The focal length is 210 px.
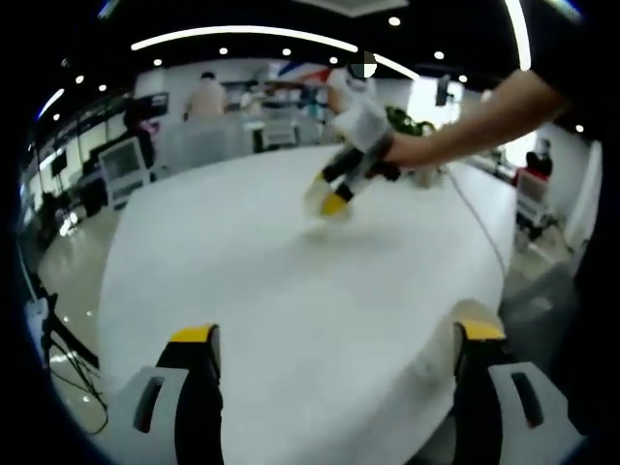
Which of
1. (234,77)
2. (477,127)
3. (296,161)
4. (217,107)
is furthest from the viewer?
(234,77)

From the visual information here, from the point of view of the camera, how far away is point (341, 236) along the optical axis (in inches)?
17.83

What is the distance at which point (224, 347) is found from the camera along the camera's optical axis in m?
0.225

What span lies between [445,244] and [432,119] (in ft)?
18.095

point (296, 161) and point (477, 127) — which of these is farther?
point (296, 161)

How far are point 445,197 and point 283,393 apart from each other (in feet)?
2.735

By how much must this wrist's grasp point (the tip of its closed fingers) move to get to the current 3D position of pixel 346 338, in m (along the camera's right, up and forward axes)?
(0.024, -0.087, 0.135)

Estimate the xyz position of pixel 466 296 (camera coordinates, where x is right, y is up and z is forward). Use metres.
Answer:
(0.260, -0.113, 0.323)

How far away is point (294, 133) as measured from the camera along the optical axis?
2582 millimetres

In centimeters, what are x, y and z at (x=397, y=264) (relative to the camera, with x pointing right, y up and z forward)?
(13.2, -5.3, 39.0)

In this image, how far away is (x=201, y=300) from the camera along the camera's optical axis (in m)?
0.278

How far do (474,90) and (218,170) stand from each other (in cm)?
584.1

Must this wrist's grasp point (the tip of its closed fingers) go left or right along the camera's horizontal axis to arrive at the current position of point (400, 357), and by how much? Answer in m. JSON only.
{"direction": "right", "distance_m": 0.097}

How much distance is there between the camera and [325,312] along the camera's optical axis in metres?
0.293

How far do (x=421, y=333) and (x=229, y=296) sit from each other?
306 mm

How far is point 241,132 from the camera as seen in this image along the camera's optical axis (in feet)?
3.012

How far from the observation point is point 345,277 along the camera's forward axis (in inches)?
13.96

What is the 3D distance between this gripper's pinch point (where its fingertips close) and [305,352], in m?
0.154

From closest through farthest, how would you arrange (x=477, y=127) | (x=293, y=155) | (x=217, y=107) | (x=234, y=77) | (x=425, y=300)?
(x=477, y=127)
(x=425, y=300)
(x=293, y=155)
(x=217, y=107)
(x=234, y=77)

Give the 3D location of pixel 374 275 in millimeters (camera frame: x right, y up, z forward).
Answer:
(78, -67, 363)

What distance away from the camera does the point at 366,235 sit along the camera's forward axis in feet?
1.519

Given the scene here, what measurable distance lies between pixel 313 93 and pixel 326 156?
4.488 metres

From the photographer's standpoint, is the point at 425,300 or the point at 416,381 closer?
the point at 416,381

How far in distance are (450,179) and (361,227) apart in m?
0.835

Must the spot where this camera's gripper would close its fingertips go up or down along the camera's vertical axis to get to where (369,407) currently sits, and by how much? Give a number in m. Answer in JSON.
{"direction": "down", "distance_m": 0.148}

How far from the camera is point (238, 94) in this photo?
352.4 cm
